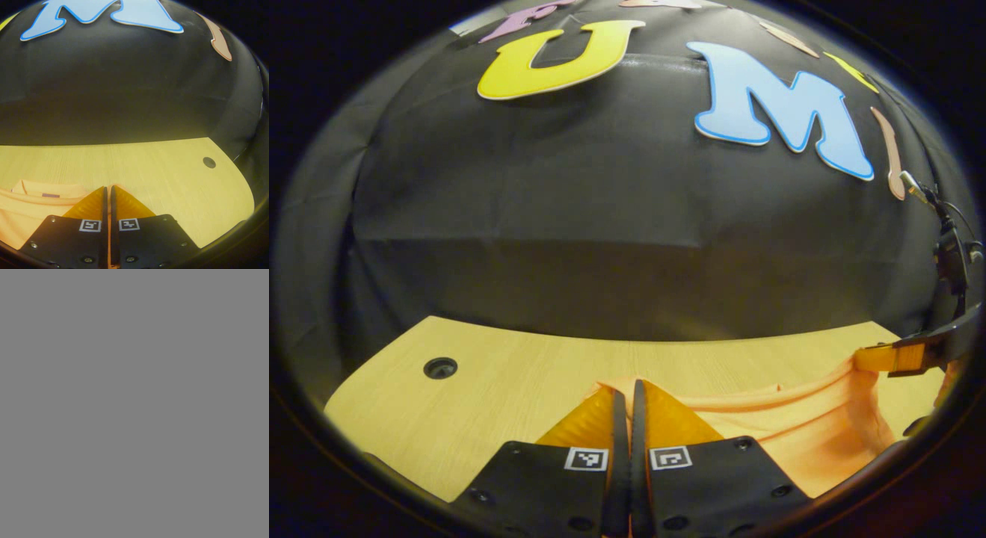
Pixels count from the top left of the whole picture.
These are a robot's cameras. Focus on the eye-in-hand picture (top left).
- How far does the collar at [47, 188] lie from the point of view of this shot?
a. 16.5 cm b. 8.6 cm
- a. 16.5 cm
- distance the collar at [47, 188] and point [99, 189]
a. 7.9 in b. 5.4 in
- b. 5.4 in
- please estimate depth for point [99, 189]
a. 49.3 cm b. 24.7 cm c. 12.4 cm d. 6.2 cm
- c. 12.4 cm
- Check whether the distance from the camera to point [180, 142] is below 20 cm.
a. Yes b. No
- b. No
